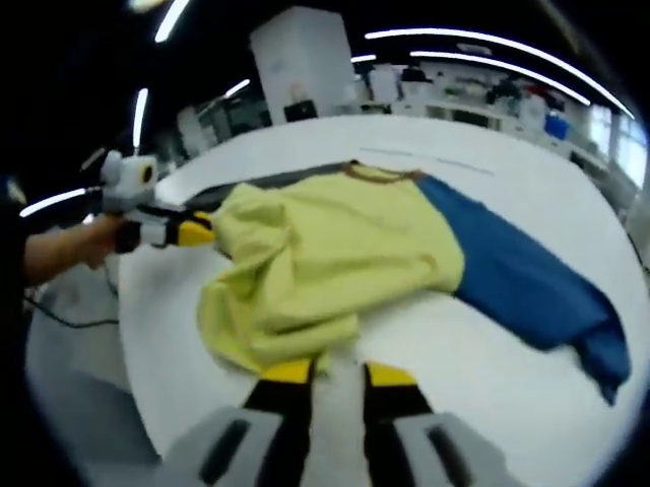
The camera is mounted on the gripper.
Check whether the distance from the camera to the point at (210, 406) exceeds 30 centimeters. No.
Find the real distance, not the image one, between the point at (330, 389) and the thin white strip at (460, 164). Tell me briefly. They're about 41.1 centimeters apart.
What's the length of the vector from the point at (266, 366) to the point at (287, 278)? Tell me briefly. About 6.4 centimeters, straight-line.
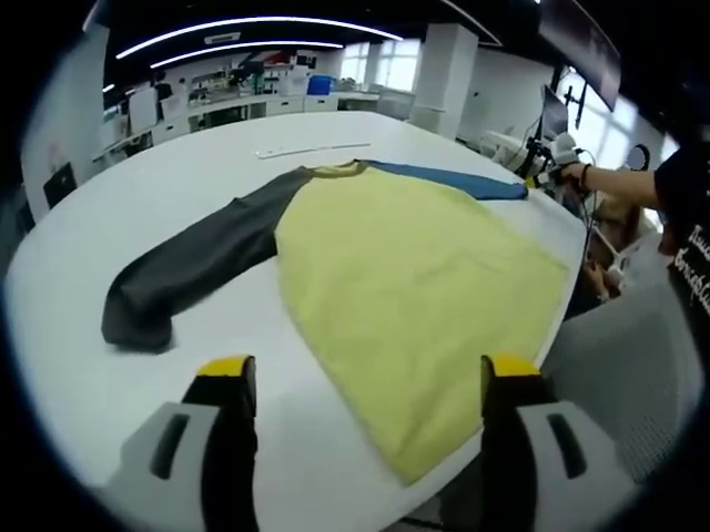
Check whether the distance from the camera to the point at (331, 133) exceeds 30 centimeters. Yes.
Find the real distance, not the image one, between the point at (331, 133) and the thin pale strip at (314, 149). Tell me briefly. They're about 18.0 centimeters apart.
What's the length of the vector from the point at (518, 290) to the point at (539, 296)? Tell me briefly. About 3.6 centimeters, straight-line.
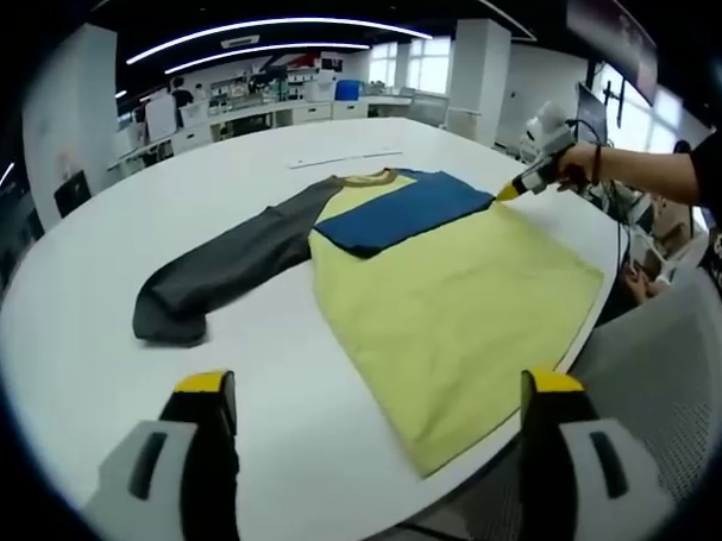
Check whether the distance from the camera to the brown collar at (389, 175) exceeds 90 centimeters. No.
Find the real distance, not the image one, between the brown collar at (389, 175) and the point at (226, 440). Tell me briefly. They're about 47.4 centimeters apart.
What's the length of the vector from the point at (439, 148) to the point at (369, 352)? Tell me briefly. About 71.0 centimeters, straight-line.
